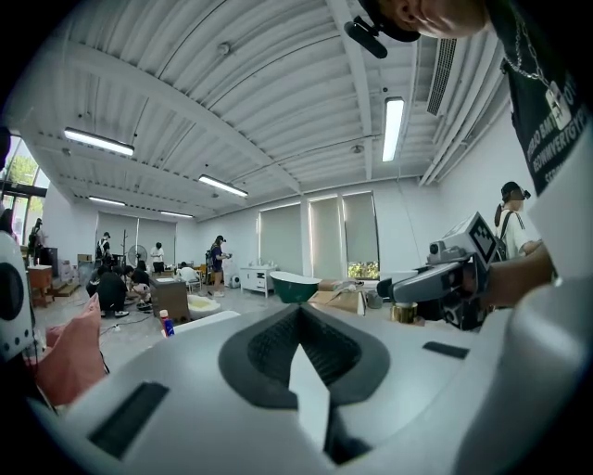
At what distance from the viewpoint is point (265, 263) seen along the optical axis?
4.322 m

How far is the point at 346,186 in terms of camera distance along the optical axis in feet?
11.034

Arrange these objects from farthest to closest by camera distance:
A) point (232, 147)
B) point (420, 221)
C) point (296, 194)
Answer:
point (296, 194), point (420, 221), point (232, 147)

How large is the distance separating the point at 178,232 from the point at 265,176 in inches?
178.89

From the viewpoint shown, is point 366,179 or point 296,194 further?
point 296,194

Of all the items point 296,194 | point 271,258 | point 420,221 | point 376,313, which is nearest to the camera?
point 376,313

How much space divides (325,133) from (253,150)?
116.4cm

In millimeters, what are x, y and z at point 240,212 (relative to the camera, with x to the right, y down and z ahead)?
(-2068, -900, 4855)

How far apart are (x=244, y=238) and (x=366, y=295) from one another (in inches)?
160.23

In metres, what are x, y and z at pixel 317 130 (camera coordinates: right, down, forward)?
(0.298, -1.580, 1.751)

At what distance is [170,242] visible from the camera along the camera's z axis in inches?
180.53

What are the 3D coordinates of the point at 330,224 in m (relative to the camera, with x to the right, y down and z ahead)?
(0.868, -0.353, 3.579)

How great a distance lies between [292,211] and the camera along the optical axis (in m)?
4.011

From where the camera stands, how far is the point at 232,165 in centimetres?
248.6

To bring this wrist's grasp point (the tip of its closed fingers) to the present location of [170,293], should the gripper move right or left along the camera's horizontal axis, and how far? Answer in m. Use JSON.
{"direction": "left", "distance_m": 1.944}

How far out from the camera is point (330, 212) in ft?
11.775

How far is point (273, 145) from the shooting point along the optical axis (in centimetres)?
205.8

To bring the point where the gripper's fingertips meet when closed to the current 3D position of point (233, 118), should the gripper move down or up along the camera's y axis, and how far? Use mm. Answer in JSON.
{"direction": "up", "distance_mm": 1632}

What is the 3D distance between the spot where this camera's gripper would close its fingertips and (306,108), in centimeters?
208.6

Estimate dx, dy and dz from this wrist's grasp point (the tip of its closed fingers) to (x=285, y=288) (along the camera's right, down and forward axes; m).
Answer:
(-0.255, 1.058, 2.850)

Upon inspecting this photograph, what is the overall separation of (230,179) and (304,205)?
6.662 ft

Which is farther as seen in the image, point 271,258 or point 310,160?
point 271,258

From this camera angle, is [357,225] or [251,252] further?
[251,252]

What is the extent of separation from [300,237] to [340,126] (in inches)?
108.18

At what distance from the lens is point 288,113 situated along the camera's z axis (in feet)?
4.758

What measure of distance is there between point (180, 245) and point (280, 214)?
14.471ft

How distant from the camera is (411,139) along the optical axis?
1.625m
